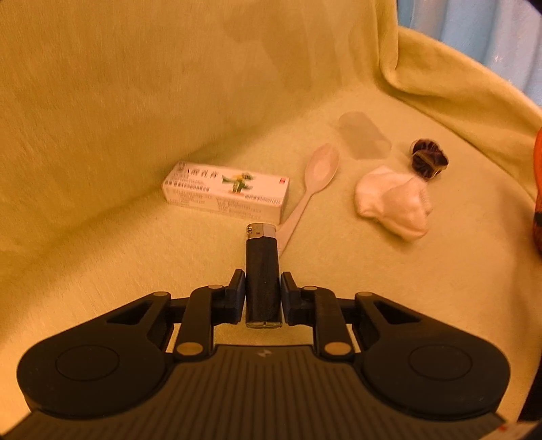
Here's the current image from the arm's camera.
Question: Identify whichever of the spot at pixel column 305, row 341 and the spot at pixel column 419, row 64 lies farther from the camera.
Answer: The spot at pixel column 419, row 64

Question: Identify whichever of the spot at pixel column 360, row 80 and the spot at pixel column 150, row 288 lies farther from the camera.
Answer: The spot at pixel column 360, row 80

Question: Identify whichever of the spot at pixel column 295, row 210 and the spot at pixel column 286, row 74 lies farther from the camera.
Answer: The spot at pixel column 286, row 74

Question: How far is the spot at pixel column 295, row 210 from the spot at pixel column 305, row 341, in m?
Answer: ~0.127 meters

